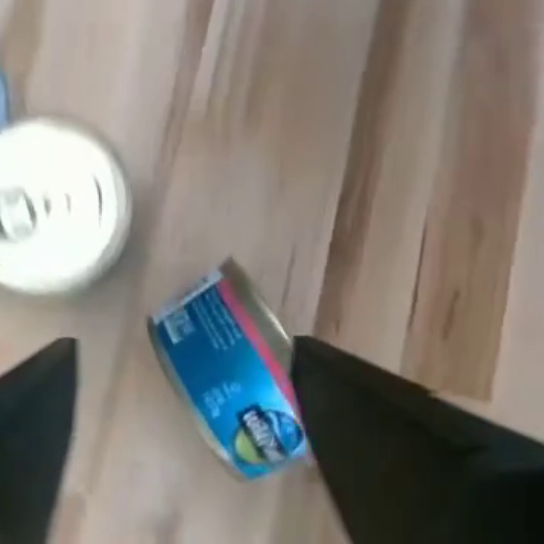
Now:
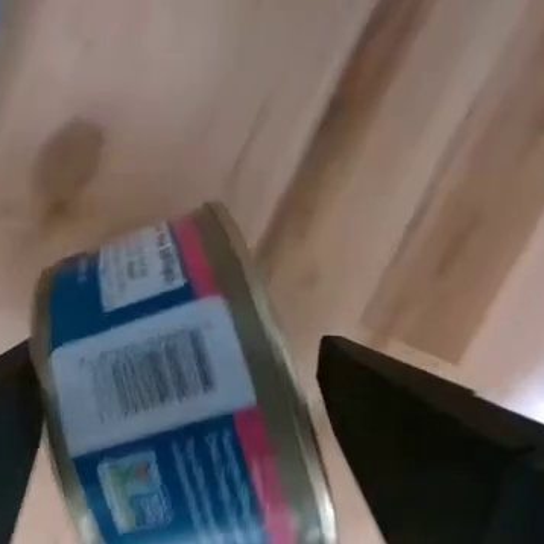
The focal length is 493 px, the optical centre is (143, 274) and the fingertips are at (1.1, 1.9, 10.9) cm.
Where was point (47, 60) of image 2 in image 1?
[162, 259]
